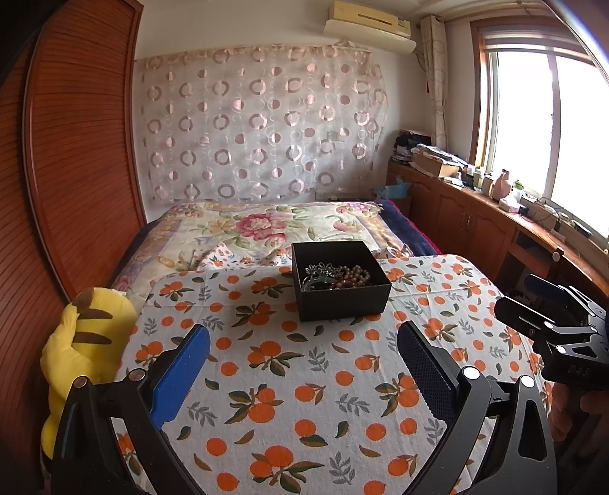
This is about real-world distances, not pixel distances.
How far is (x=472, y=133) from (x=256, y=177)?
1999 mm

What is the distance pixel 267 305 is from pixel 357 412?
0.202 meters

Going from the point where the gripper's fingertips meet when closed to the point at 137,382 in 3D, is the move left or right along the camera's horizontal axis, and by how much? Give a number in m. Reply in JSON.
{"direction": "left", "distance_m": 0.056}

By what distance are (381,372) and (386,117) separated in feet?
7.697

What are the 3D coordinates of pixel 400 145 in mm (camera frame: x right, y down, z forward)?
(953, -1117, 1975)

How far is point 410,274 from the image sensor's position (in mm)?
421

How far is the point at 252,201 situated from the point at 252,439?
6.962 feet

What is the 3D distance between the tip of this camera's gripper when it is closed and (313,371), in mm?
157

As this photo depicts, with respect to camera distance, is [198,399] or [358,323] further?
[358,323]

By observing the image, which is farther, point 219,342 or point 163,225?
point 163,225

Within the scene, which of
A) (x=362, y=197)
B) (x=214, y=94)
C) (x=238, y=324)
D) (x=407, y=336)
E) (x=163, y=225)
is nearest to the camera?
(x=407, y=336)

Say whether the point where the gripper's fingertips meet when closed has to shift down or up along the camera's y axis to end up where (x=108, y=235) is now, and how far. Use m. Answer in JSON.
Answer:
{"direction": "up", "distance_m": 0.139}

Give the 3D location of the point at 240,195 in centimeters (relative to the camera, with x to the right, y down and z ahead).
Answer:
(-59.6, -58.9, 207.6)

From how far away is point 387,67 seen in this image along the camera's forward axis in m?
1.590

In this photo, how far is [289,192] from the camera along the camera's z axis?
2155mm

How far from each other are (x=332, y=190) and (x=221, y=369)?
214.8 centimetres

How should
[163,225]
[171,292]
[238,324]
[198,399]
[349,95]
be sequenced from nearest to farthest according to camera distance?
[198,399] → [238,324] → [171,292] → [163,225] → [349,95]

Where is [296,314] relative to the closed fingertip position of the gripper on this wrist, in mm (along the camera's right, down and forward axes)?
(-11, 46, 202)

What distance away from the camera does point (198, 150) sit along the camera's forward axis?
69.45 inches

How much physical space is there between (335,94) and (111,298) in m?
2.160

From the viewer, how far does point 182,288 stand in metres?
0.368

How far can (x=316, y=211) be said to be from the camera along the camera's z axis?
1.366 meters

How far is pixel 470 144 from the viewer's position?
57.65 inches

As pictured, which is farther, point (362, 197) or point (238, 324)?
point (362, 197)

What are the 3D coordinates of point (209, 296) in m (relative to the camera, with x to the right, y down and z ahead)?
(-0.154, 0.061, 0.355)

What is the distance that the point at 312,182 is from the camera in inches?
84.54

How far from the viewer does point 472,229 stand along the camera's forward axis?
125.9 centimetres
